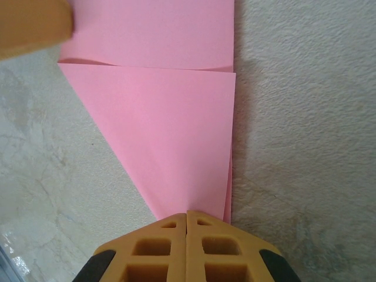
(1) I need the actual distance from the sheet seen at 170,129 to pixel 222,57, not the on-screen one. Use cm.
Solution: About 3.3 centimeters.
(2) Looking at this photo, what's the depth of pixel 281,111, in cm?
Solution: About 6.7 centimeters.
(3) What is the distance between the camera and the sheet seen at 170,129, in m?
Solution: 0.090 meters.
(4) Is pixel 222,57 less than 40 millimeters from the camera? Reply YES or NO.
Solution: NO
